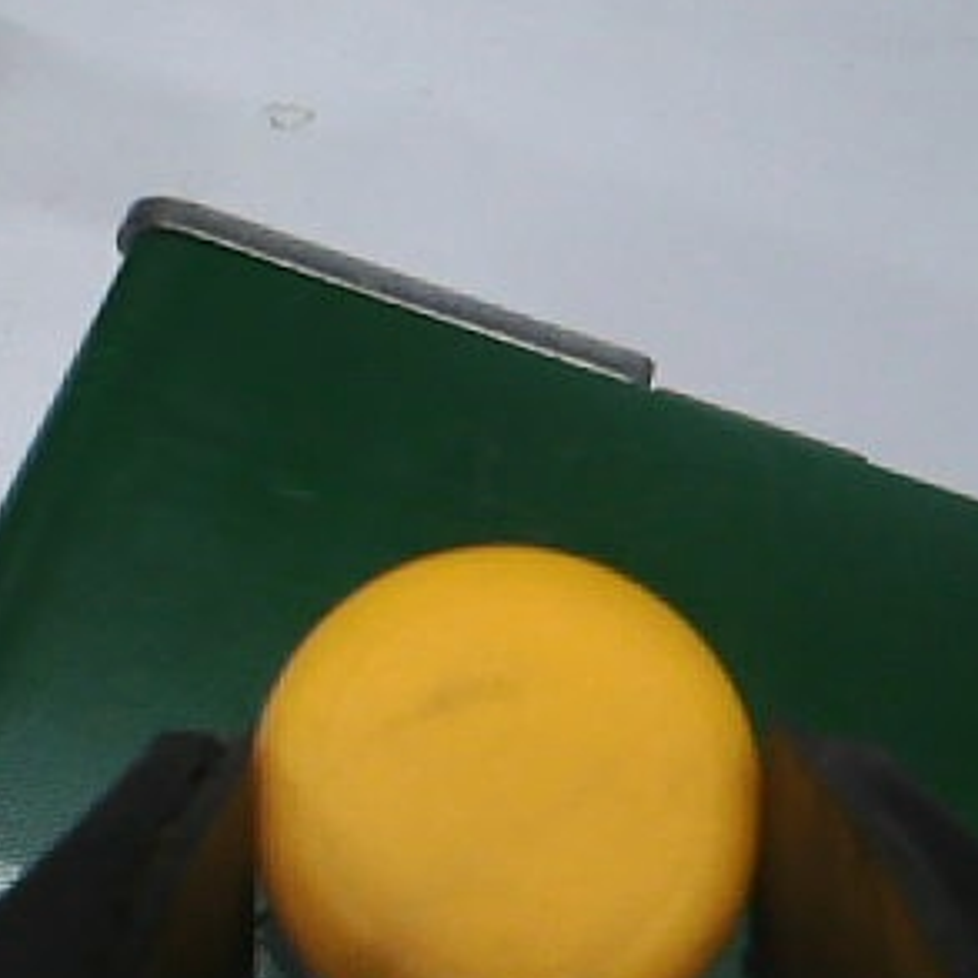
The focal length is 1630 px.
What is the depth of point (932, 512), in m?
0.228
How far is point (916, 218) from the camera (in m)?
0.328
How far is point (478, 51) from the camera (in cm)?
33.3
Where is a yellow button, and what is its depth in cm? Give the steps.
Position in the image: (502, 746)
Edges: (258, 806), (756, 806)
Span in the image = 756 − 258 = 498 px
Physical span ≈ 3.7 cm
Depth = focal length × physical span / span in the image = 1630 × 3.7 / 498 = 12.1 cm
